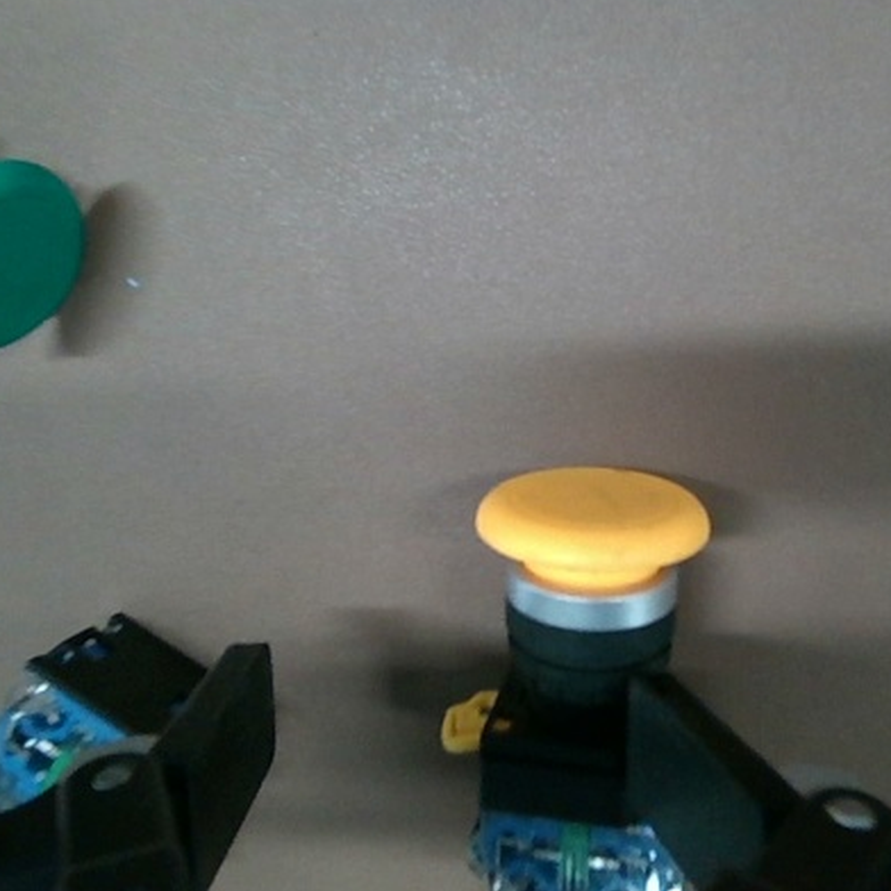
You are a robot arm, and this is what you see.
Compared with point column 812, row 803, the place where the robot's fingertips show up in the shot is higher.
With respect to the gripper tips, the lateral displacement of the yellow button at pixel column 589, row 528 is 2.1cm to the right.
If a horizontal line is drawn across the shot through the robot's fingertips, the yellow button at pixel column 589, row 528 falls above it.
